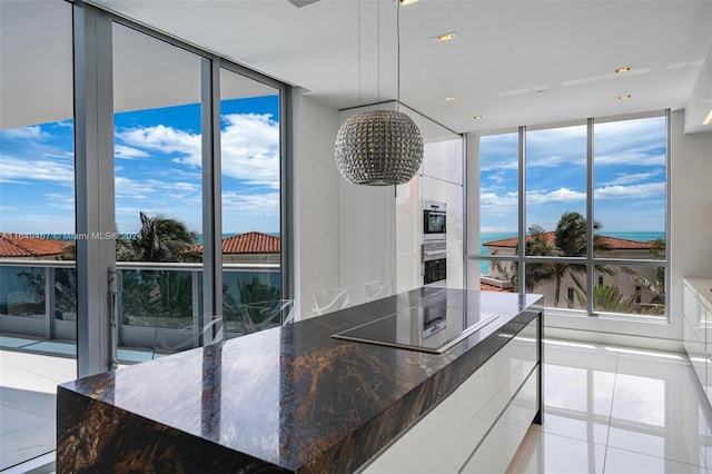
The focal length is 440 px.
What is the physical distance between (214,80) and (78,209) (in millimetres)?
1484

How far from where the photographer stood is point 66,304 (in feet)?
8.49

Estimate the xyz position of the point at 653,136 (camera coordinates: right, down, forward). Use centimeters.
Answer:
(353, -119, 521)

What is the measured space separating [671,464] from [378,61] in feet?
10.7

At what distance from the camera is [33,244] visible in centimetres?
246

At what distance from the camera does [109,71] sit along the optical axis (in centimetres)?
274

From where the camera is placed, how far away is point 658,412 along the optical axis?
10.8 feet

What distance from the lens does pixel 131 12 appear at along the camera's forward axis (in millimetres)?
2662

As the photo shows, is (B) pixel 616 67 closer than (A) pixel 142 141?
No

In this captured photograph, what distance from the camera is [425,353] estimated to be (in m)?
1.59

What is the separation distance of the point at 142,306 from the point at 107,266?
14.4 inches

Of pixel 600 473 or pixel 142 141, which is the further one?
pixel 142 141

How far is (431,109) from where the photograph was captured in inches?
187

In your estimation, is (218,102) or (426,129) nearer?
(218,102)

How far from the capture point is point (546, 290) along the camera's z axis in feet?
19.1

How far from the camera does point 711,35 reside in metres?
2.83

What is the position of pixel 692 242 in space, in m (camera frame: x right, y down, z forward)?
(3.69, 0.05, 4.82)

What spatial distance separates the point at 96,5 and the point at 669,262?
588cm

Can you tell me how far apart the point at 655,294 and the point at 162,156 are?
214 inches

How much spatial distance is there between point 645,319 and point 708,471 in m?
3.05

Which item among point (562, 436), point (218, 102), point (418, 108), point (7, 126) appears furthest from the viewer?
point (418, 108)

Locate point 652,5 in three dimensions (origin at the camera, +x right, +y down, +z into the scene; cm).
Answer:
(171, -134, 254)

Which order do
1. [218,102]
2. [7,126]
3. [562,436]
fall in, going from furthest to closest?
[218,102] > [562,436] > [7,126]
